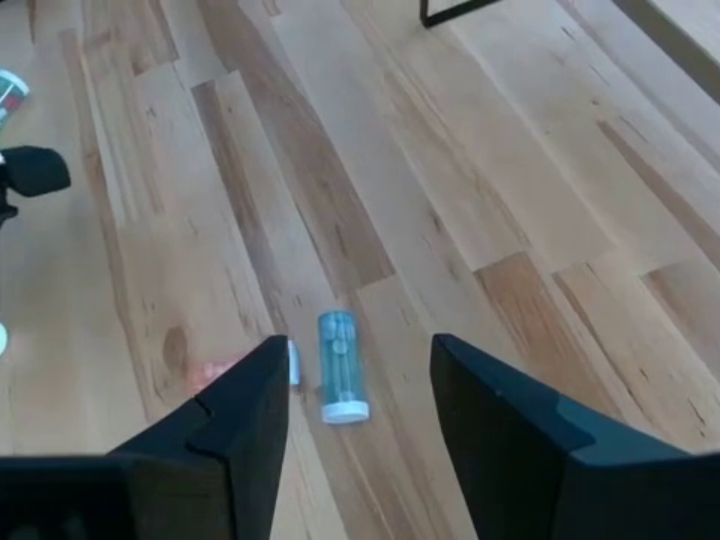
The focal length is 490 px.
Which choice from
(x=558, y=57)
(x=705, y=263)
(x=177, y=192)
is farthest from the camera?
(x=558, y=57)

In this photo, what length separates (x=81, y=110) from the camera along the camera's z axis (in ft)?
1.328

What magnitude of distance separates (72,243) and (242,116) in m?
0.165

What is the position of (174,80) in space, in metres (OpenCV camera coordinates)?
(-0.162, -0.166, 0.411)

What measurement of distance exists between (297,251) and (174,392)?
0.401 ft

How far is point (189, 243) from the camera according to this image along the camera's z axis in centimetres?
34.3

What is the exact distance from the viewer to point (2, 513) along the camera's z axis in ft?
0.111

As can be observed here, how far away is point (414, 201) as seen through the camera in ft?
1.134

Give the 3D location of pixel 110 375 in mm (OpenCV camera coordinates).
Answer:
(-164, 69, 305)

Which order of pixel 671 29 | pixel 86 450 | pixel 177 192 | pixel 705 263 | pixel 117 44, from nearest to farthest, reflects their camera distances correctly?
pixel 671 29 < pixel 86 450 < pixel 705 263 < pixel 177 192 < pixel 117 44

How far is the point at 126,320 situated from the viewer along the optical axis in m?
0.321

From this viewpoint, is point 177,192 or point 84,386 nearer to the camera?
point 84,386

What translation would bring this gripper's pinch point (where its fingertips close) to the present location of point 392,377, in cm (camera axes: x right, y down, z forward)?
(1.7, 4.6, 18.6)

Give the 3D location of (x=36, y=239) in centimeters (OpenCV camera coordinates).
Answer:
(-24.9, -2.4, 35.3)

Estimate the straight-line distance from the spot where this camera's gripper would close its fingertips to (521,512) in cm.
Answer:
4.7

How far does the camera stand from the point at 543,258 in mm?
322

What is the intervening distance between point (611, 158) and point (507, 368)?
31.3 cm

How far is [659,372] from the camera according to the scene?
288 millimetres

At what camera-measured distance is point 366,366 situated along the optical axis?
0.299 metres

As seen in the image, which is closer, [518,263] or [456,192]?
[518,263]

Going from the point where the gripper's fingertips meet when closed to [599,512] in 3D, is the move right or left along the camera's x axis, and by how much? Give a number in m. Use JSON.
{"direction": "right", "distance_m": 0.025}

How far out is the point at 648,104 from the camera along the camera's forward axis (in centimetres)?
36.6

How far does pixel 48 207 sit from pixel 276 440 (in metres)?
0.370

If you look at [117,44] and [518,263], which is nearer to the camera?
[518,263]

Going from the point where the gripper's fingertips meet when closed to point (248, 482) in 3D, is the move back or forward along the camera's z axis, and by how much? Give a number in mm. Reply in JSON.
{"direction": "back", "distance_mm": 43}

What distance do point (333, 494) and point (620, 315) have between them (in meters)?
0.199

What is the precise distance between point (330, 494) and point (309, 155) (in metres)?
0.235
